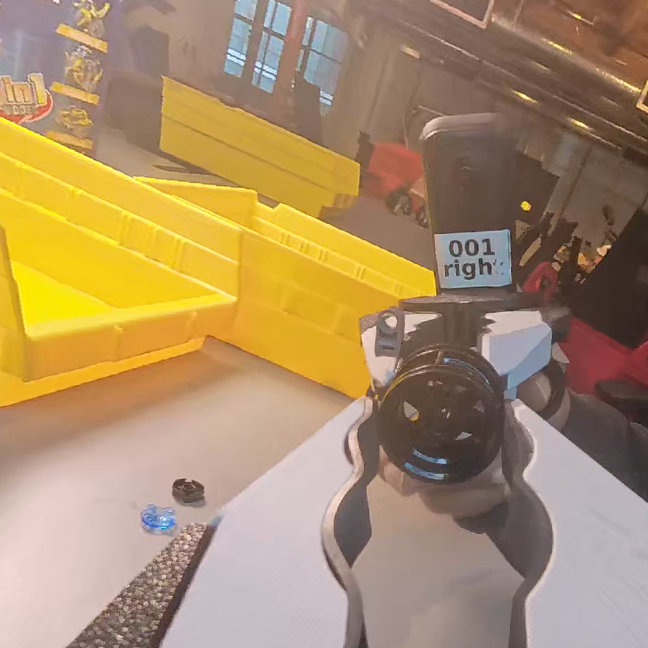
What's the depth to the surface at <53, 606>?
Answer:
22.9 cm
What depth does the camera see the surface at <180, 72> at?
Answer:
446.6 cm
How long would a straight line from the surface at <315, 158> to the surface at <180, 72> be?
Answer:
373.1 cm
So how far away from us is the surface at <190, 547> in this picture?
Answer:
9.0 cm
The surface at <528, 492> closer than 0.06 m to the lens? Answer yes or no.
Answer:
no
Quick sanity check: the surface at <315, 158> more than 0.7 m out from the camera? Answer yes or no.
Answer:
yes
